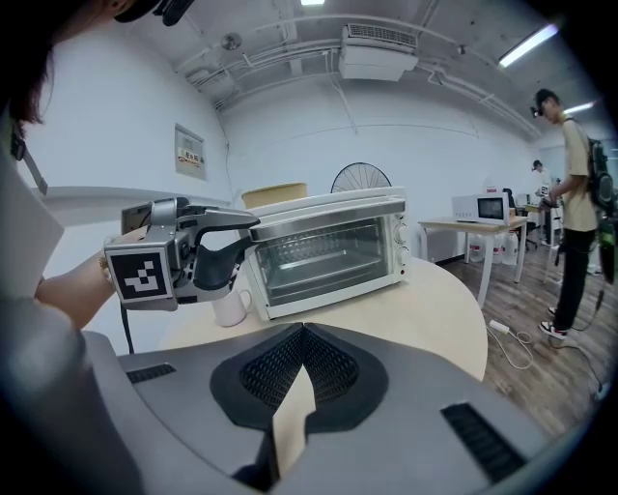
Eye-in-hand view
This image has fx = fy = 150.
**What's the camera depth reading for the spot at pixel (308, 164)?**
approximately 166.5 centimeters

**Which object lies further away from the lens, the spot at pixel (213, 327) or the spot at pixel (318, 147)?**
the spot at pixel (318, 147)

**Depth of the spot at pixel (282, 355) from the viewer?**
approximately 8.0 centimeters

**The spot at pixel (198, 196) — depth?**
approximately 114.6 centimeters

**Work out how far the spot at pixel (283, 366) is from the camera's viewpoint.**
approximately 7.9 centimeters

